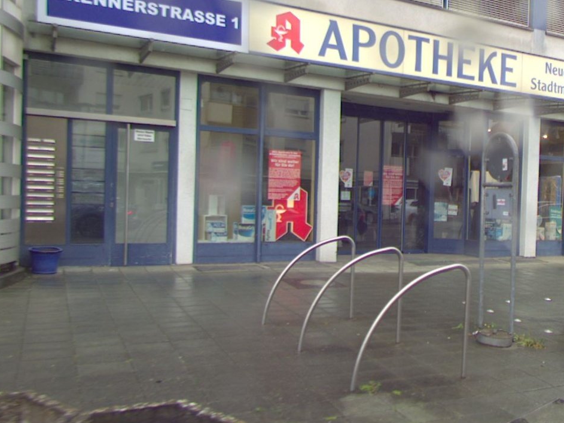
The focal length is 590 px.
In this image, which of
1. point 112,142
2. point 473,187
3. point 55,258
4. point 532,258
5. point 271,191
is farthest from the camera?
point 473,187

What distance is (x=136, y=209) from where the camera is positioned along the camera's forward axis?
36.9 ft

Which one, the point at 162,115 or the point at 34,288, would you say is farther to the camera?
the point at 162,115

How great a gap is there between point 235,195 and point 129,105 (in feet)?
8.91

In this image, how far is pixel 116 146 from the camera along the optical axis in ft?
31.6

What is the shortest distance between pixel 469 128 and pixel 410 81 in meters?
5.04

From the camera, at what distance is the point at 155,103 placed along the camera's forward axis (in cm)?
1131

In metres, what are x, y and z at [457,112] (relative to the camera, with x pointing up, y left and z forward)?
(2.12, -3.88, 12.72)

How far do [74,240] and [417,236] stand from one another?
686 centimetres

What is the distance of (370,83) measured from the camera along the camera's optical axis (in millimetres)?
10906

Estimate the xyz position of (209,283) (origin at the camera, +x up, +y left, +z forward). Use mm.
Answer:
(-937, 940, 8244)

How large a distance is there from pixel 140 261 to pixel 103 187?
1231 millimetres

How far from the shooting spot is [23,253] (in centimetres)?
928

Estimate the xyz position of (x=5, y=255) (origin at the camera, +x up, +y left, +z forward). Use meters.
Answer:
(-0.52, 3.30, 7.85)

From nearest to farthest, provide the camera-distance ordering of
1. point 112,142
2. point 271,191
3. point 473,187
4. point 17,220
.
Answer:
point 17,220
point 112,142
point 271,191
point 473,187

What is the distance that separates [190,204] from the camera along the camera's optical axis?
1230 centimetres

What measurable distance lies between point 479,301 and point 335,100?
477cm

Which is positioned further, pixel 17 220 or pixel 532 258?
pixel 532 258

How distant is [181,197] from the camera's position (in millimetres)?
10033

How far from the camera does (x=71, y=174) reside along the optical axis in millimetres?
9469

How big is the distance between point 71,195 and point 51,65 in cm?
231

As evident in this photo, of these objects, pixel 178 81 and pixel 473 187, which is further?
pixel 473 187

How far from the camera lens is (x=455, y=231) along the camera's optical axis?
43.2 ft
